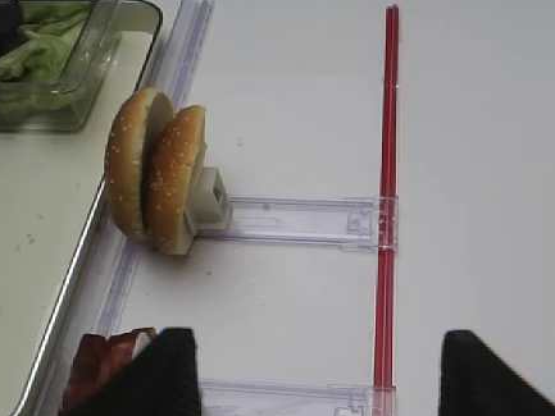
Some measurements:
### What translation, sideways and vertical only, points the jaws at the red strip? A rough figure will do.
36 mm to the right, then 129 mm down

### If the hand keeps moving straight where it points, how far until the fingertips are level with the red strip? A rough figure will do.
182 mm

